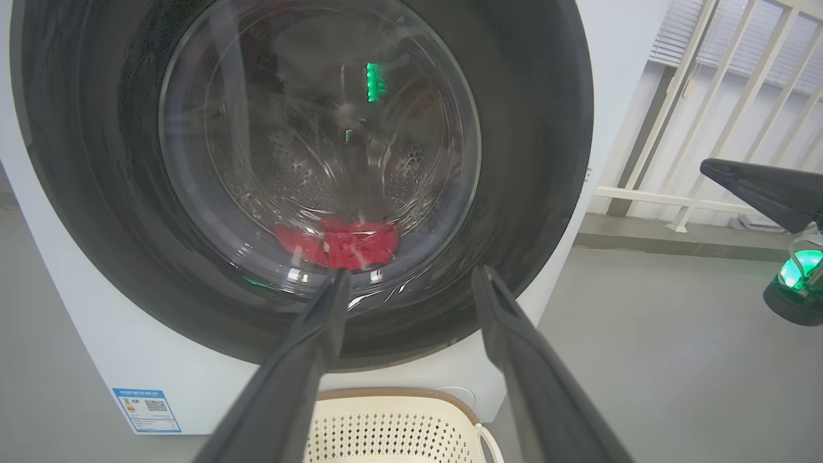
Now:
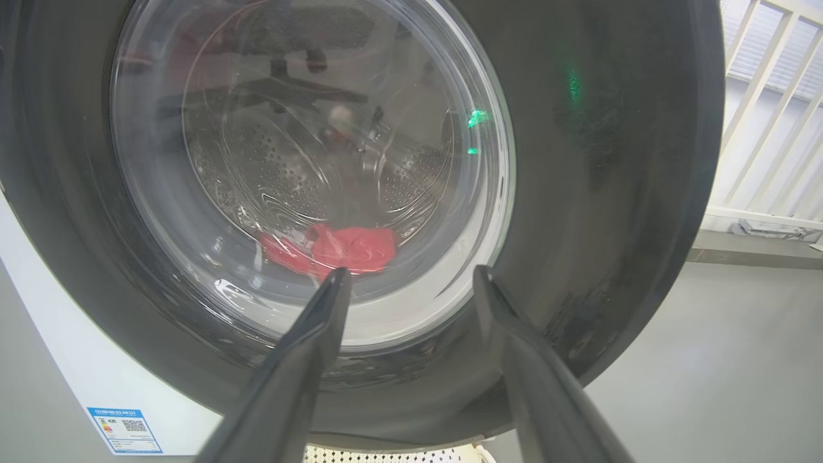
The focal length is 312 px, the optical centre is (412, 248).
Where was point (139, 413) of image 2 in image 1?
[161, 393]
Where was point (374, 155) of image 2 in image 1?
[378, 151]
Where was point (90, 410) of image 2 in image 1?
[115, 391]
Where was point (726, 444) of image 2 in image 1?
[716, 429]
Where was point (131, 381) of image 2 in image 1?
[155, 362]
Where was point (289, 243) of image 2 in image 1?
[301, 235]
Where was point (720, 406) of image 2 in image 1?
[712, 393]
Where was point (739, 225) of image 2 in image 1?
[738, 220]
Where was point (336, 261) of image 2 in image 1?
[345, 251]
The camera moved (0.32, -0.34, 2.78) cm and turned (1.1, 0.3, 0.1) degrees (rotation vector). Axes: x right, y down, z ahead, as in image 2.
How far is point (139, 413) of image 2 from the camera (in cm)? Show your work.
Same point in image 1: (161, 393)
Lens distortion: too large to triangulate
Estimated depth ≈ 40.4 cm
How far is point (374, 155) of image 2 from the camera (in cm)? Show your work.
Same point in image 1: (378, 151)
Lens distortion: small
With the camera's turn undone = (378, 151) rotated by (-1.1, -0.3, -0.1) degrees = (376, 158)
Disparity in y = 158 - 155 = 3 px, too small to triangulate
Estimated depth ≈ 34.5 cm
